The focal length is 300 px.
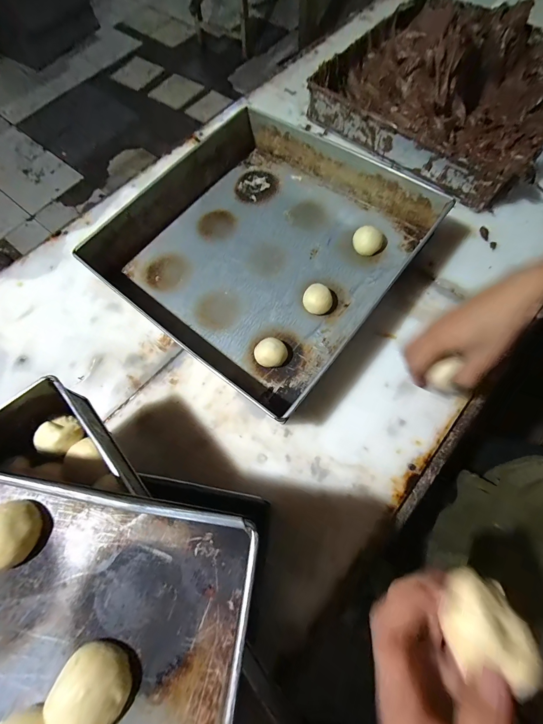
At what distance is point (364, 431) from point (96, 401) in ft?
1.266

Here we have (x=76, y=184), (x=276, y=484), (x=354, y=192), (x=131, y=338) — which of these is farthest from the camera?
(x=76, y=184)

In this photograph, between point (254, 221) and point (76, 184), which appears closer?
point (254, 221)

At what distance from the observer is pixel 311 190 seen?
573mm

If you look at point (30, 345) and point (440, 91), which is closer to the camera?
point (30, 345)

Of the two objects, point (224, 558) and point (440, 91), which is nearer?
point (224, 558)

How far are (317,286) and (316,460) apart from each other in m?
0.254

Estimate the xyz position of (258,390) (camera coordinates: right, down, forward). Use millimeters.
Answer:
(-18, 41, 438)

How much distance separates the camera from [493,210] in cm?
53.3

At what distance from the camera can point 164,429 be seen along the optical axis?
1.402ft

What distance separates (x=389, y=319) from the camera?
47.5cm

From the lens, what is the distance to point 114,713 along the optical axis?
201 millimetres

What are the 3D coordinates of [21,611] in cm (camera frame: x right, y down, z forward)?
(-19.3, 19.3, 23.4)

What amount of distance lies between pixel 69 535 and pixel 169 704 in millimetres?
141

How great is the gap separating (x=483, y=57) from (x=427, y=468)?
790 mm

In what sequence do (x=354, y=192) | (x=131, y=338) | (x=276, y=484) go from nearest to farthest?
(x=276, y=484)
(x=131, y=338)
(x=354, y=192)

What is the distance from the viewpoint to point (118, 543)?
0.814 ft

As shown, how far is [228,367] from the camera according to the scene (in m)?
0.455

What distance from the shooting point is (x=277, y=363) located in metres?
0.432

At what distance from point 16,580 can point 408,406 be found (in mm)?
445

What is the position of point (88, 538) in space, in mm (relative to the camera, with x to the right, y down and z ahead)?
(-151, 145, 250)

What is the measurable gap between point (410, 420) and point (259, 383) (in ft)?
0.702

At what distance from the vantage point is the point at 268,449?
16.20 inches
